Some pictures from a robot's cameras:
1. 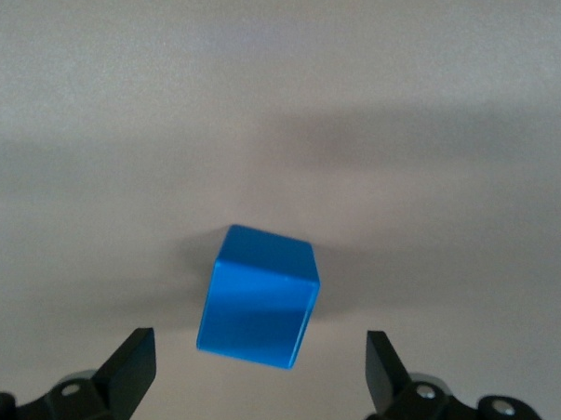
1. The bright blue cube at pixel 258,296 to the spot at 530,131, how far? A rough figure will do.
~172 mm
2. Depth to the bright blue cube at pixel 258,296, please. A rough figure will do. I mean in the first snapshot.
Around 167 mm.
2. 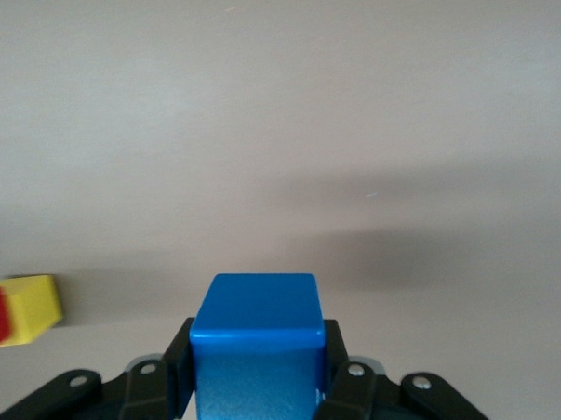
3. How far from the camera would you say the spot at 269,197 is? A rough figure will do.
Approximately 350 mm.
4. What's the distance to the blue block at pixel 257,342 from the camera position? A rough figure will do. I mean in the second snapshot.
It's 134 mm away.
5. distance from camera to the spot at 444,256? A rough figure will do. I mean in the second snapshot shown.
361 mm or so.
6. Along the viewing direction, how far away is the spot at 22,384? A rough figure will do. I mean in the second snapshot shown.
It's roughly 392 mm from the lens.
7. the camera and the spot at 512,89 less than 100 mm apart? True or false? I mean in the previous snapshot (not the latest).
False
